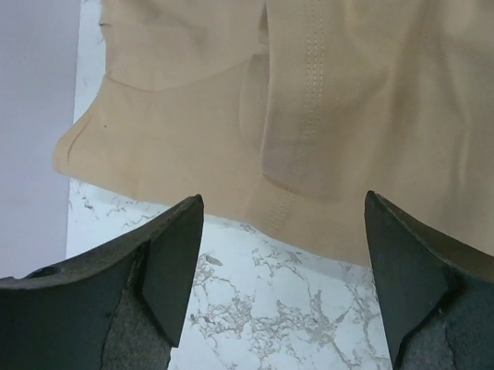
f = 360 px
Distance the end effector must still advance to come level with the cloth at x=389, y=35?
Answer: about 0.083 metres
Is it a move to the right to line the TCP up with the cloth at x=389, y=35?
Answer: yep
